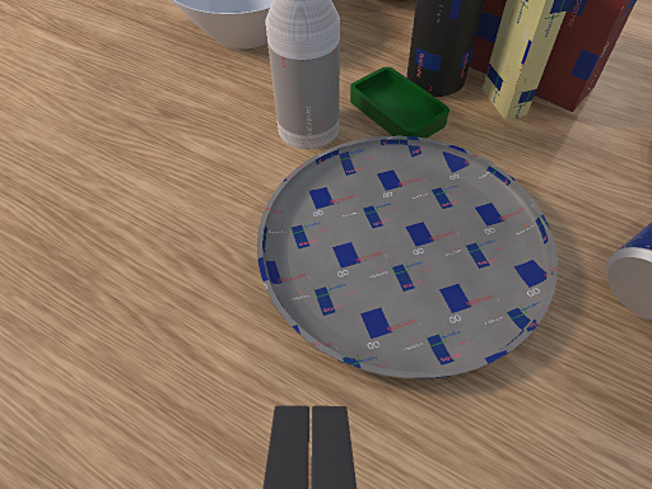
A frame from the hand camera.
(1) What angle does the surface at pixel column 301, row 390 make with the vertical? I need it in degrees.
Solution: 90
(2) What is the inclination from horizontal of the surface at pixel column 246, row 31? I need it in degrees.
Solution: 57
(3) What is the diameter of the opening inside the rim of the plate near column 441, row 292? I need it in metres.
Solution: 0.19
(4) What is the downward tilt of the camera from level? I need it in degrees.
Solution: 54
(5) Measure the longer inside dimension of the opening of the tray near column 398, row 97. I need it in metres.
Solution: 0.07
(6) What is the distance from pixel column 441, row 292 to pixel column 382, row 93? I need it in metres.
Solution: 0.21
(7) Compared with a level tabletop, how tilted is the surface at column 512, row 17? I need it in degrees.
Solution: 90
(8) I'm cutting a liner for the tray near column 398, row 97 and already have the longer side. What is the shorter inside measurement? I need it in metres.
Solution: 0.04
